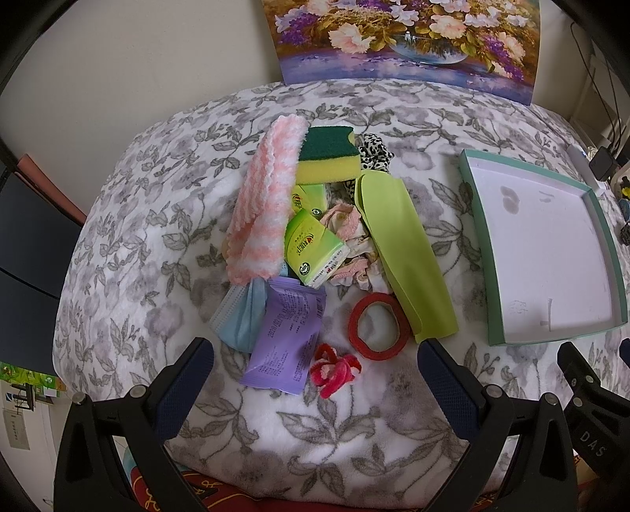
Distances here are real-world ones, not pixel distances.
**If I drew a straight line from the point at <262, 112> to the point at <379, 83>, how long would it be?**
234 millimetres

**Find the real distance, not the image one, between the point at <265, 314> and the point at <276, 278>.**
31 millimetres

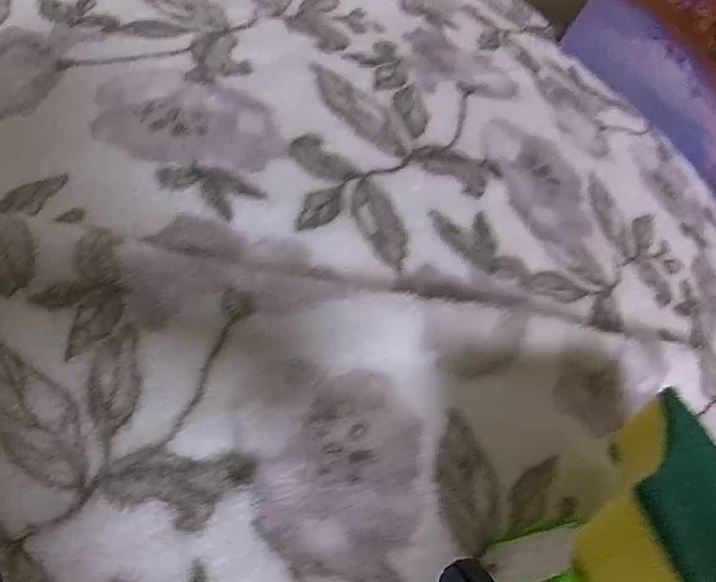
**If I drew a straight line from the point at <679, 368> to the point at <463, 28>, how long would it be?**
223 millimetres

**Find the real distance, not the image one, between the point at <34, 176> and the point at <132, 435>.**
103 millimetres

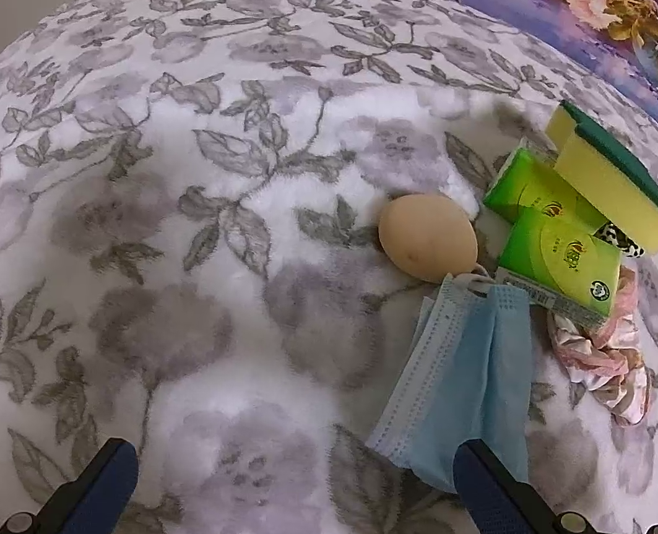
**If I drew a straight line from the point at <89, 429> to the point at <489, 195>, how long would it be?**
239 millimetres

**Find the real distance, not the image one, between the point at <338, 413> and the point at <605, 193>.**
161 millimetres

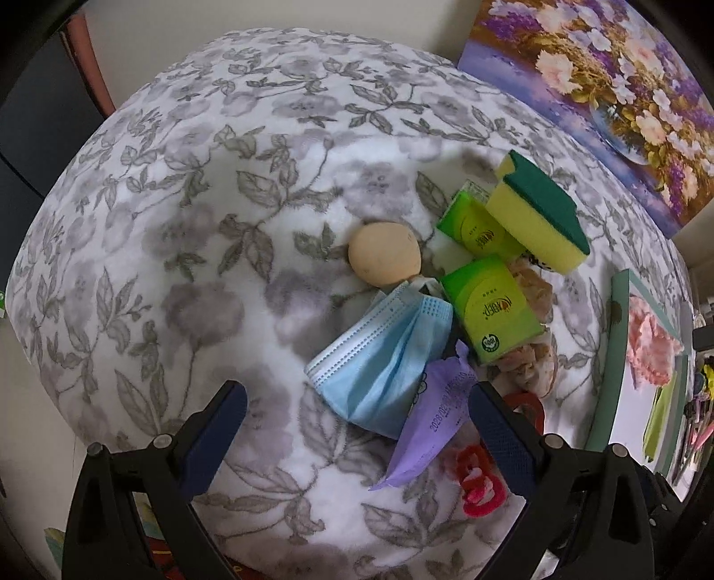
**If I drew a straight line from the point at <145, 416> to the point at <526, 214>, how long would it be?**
288 millimetres

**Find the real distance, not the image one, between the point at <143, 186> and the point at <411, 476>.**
334 millimetres

